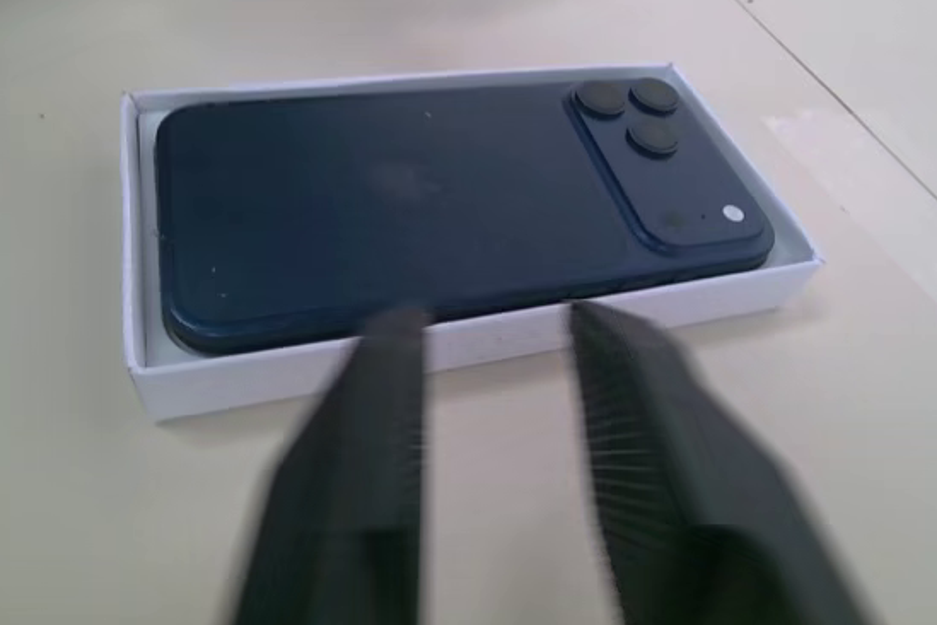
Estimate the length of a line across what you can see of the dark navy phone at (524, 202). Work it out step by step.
Actual span: about 15.7 cm
Opposite edges: (159, 233), (741, 185)
Apparent span = sqrt((741 - 159)^2 + (233 - 185)^2) = 584 px
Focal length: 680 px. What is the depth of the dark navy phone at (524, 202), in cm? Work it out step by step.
Depth = focal length * actual span / apparent span = 680 * 15.7 / 584 = 18.3 cm
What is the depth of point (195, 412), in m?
0.15
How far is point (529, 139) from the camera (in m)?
0.19
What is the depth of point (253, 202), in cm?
15.8
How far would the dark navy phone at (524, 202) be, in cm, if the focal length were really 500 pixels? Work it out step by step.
Depth = focal length * actual span / apparent span = 500 * 15.7 / 584 = 13.4 cm
